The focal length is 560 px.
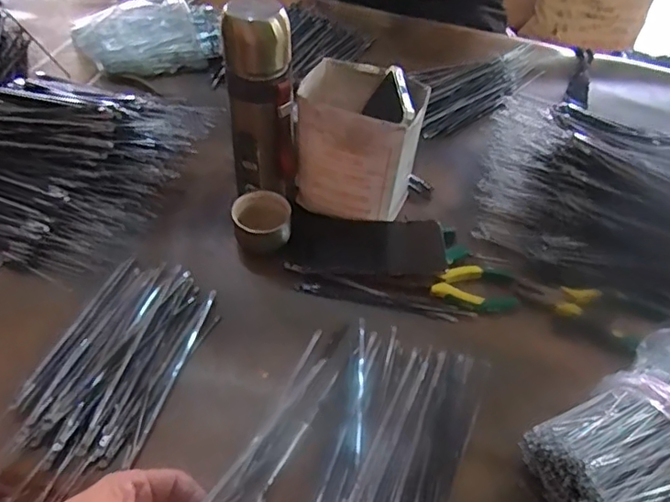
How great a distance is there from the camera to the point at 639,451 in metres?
0.41

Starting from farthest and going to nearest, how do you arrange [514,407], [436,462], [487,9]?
[487,9] > [514,407] > [436,462]

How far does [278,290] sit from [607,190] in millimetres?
373

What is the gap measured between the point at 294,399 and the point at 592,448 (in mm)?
252

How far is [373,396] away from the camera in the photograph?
0.51 metres

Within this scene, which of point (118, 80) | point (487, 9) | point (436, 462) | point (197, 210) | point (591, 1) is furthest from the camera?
point (591, 1)

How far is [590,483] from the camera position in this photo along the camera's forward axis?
402 mm

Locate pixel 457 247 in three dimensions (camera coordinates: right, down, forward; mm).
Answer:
(142, -4, 642)

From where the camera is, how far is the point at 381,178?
589mm

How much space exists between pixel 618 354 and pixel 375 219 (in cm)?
28.7

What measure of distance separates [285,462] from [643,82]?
81.9cm

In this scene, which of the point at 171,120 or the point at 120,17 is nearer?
the point at 171,120

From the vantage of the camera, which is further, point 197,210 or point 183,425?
point 197,210

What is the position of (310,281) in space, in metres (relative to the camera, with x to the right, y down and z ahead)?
(-0.027, 0.033, 0.606)

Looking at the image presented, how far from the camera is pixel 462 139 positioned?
0.77 meters

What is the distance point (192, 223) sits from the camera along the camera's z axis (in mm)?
651

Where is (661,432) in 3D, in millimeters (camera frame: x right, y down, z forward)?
(248, 138, 422)

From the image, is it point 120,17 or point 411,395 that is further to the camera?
point 120,17

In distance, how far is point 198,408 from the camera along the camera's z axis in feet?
1.68

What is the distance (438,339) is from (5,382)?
1.352ft

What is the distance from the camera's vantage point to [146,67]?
824mm

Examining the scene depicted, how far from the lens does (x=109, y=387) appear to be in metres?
0.50

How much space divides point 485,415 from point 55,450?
378 mm
